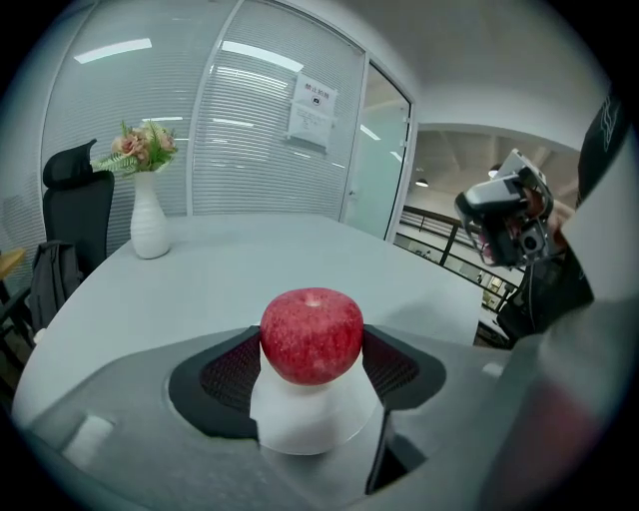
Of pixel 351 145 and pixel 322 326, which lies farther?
pixel 351 145

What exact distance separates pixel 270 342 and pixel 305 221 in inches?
31.19

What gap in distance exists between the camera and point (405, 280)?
343mm

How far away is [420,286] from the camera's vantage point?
12.67 inches

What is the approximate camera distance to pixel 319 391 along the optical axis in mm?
109

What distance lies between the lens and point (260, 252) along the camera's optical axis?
38.7 cm

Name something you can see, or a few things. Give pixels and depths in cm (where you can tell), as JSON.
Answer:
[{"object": "plate", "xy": [300, 428]}, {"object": "apple", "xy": [313, 332], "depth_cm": 7.3}]

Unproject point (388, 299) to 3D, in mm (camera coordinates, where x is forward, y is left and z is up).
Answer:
(268, -137, -90)

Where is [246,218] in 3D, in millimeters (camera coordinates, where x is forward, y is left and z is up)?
(730, 373, 184)

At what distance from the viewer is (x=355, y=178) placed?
1.326 m

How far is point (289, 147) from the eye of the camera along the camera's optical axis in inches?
32.72

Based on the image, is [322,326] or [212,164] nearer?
[322,326]

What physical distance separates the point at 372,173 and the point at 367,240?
1.176 m

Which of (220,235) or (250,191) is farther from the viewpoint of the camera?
(250,191)

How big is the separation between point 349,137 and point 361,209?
0.728 meters

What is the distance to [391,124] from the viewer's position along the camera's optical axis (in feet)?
4.279

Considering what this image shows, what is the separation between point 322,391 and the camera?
4.31 inches

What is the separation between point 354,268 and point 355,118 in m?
1.330
